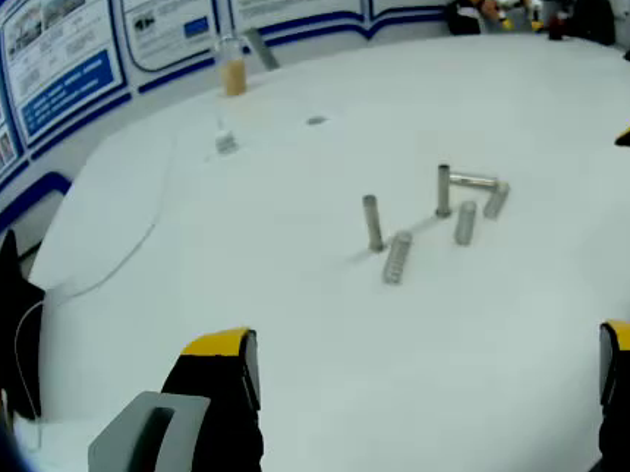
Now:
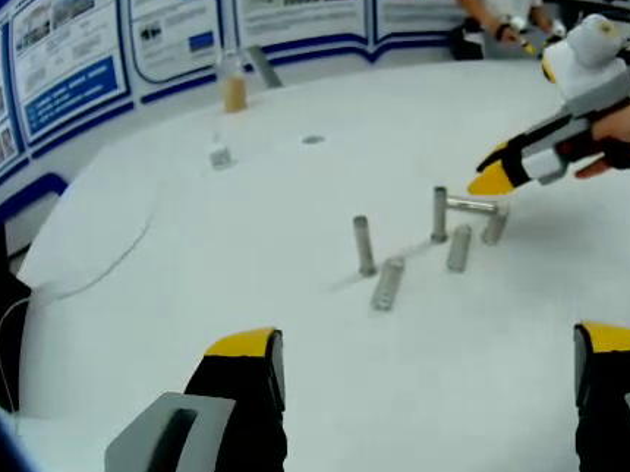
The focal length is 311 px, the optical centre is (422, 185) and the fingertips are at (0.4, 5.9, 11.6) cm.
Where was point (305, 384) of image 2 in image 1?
[320, 361]
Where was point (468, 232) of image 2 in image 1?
[473, 207]
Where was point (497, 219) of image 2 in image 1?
[498, 194]
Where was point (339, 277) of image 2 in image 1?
[350, 253]
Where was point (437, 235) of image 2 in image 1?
[441, 210]
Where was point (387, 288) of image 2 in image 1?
[397, 262]
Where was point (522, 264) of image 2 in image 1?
[524, 238]
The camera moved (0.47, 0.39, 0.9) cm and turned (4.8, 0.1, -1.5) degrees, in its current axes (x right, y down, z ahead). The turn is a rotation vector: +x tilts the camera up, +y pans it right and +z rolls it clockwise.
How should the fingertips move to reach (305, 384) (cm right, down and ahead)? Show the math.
In image 1: (320, 361)
Lens distortion: too large to triangulate
Estimated depth: about 17.1 cm
Right of the camera: about -8.1 cm
Down from the camera: about 13.7 cm
Offset = (right, down, depth) - fingertips = (-8.1, 13.7, 17.1) - (0.4, 5.9, 11.6) = (-8.5, 7.8, 5.5) cm
Between the fingers? no
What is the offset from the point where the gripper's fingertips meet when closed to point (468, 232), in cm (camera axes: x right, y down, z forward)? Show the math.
In image 1: (473, 207)
Lens distortion: small
Without the rotation = (473, 207) rotated by (-4.8, -0.1, 1.5) degrees = (472, 235)
Parallax in x = 472 - 468 = 4 px, too small to triangulate
Estimated depth: about 30.2 cm
Right of the camera = (x - centre x) * depth / focal length = (468 - 422) * 30.2 / 311 = 4.5 cm
Down from the camera = (y - centre y) * depth / focal length = (232 - 185) * 30.2 / 311 = 4.6 cm
Offset = (right, down, depth) - fingertips = (4.5, 4.6, 30.2) - (0.4, 5.9, 11.6) = (4.1, -1.3, 18.6) cm
Between the fingers? no
